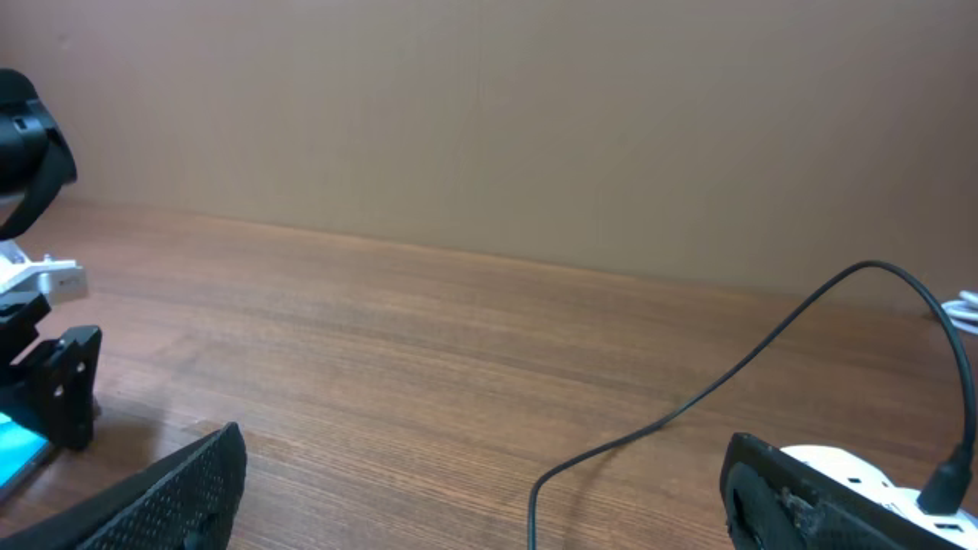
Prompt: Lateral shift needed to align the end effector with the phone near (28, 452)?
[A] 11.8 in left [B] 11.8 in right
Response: A

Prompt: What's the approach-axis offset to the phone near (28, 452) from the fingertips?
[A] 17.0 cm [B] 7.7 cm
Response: A

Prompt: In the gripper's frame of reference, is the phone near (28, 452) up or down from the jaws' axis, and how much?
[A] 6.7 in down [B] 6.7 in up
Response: A

